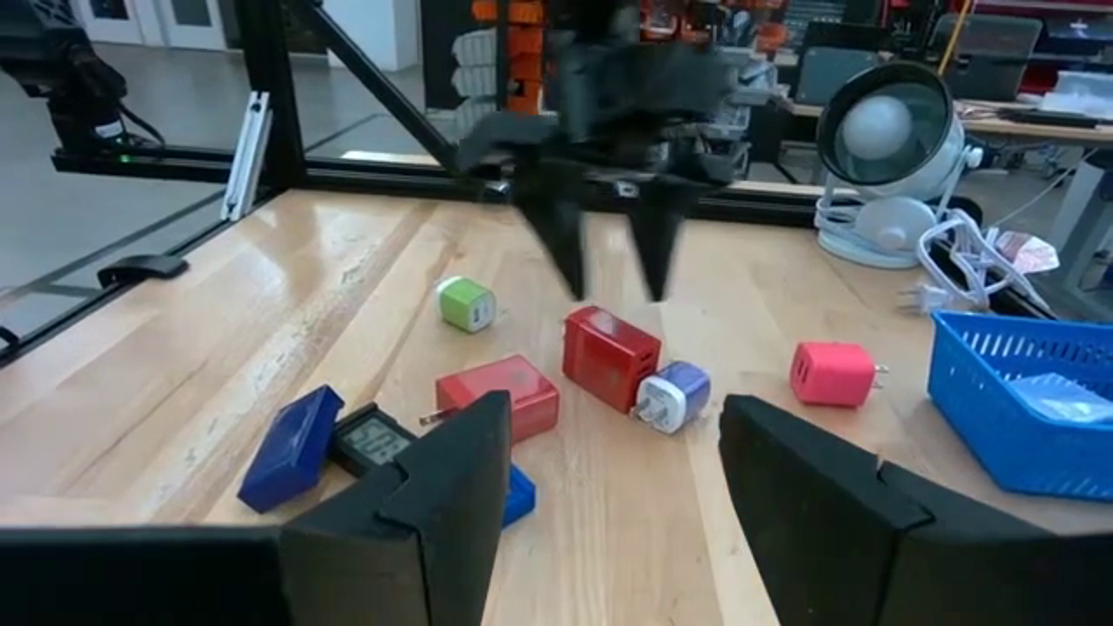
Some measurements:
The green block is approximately 0.042 metres in width.
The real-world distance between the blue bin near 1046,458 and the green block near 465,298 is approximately 0.348 metres.
